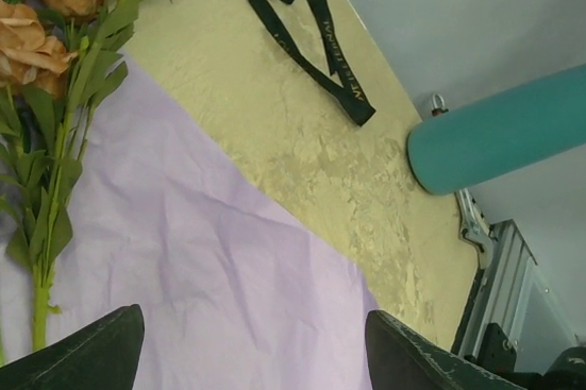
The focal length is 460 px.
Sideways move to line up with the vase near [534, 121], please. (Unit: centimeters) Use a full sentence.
The side-to-side move that centers the gripper on the vase near [534, 121] is 27.3 cm to the right.
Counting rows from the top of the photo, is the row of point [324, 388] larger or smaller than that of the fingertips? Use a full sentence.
The row number is larger for point [324, 388].
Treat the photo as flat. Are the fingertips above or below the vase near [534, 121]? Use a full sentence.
In the photo, the fingertips are below the vase near [534, 121].
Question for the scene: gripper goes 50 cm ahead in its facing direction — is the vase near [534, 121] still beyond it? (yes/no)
No.
